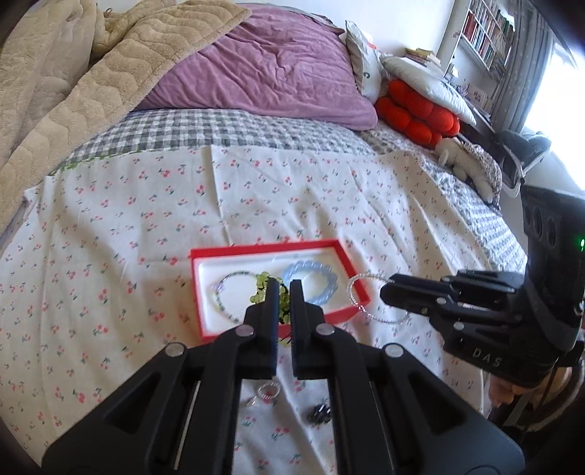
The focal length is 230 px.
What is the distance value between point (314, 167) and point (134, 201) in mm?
323

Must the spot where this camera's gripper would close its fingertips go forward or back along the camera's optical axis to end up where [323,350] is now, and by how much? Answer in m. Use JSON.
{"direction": "back", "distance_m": 0.059}

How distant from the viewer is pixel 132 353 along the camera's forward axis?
6.34 inches

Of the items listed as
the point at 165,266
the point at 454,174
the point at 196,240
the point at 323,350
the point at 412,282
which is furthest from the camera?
the point at 454,174

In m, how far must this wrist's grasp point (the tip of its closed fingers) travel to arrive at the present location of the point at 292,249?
0.129

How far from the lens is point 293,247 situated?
0.258 meters

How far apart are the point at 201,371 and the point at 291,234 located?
266 mm

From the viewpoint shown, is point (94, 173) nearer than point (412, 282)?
No

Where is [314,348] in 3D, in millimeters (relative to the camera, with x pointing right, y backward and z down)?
(12, -73, 43)

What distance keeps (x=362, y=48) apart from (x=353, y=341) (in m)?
0.985

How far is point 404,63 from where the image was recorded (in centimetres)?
63.5

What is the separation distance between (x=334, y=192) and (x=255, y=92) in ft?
1.167

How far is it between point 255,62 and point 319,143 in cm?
31.0

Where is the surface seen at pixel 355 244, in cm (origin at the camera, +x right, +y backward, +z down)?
(11.3, -33.8, 2.2)

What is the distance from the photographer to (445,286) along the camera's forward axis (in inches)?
5.06

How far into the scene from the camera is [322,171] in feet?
1.388

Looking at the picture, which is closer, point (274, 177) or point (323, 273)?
point (323, 273)

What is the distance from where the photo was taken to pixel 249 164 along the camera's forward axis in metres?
0.362

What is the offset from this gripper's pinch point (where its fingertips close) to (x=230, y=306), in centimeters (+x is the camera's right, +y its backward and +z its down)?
(-5.0, -7.2, 3.8)

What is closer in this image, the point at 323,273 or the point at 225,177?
the point at 323,273

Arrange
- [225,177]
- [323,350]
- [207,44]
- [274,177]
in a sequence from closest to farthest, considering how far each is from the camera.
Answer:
[323,350]
[225,177]
[274,177]
[207,44]

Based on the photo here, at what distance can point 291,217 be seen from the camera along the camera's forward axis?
34.4 centimetres

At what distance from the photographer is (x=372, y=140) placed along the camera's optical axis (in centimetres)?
66.7

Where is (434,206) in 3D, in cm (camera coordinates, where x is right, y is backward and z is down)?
(37.7, -46.6, -5.8)

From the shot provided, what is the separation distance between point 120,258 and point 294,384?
23.4 centimetres

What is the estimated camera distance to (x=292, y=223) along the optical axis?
1.101 ft

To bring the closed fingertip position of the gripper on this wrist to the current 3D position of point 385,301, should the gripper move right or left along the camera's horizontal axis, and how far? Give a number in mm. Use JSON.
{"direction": "right", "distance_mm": 78}
